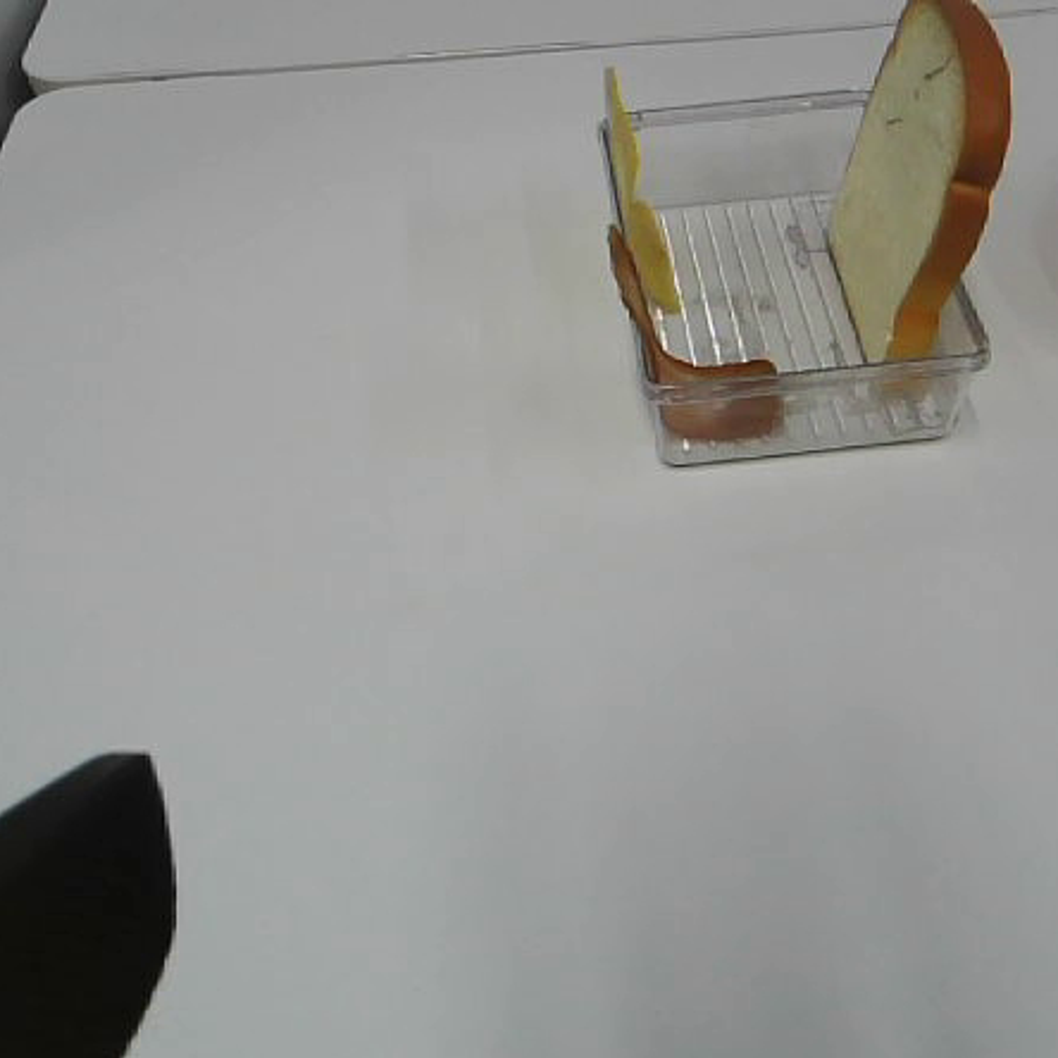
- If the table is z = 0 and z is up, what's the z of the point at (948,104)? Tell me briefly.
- It's 12 cm up.
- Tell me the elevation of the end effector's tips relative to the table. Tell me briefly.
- The drop is 24 cm.
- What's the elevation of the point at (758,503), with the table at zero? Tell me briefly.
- Its height is 0 cm.
